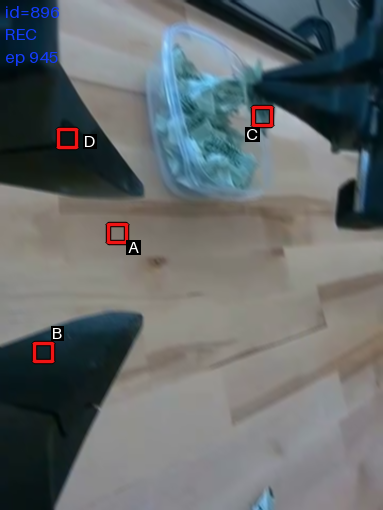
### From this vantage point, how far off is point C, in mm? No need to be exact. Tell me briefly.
I'd say 250 millimetres.

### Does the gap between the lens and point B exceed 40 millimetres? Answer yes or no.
yes

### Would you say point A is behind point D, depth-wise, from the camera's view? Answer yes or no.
yes

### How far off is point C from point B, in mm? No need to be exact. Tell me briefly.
Roughly 228 millimetres in a straight line.

